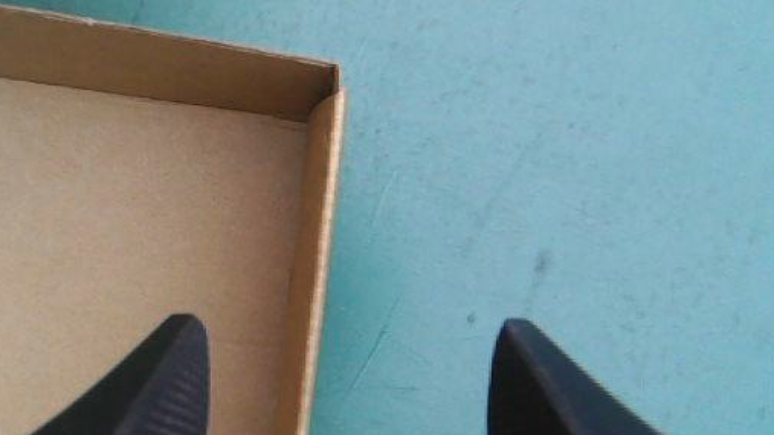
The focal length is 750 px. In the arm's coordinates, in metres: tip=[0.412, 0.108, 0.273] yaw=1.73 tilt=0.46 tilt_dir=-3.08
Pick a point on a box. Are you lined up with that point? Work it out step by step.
Box: at (74, 180)
Going straight down, the gripper lands at: (320, 294)
Gap right in the image ≈ -0.097 m
Gap up in the image ≈ 0.043 m
Image right, in the arm's axes = (cos(yaw), sin(yaw)) = (cos(1.73), sin(1.73)) = (-0.159, 0.987)
Image up, in the arm's axes = (-sin(yaw), cos(yaw)) = (-0.987, -0.159)
Move = gap right × image right + gap up × image up = -0.097 × (-0.159, 0.987) + 0.043 × (-0.987, -0.159) = (-0.027, -0.103) m
Goal = tip + move = (0.412, 0.108) + (-0.027, -0.103) = (0.385, 0.005) m
Distance to move = √((-0.027)² + (-0.103)²) = 0.106 m
Lined up (within 0.02 m)? 0.106 ≥ 0.02, so no
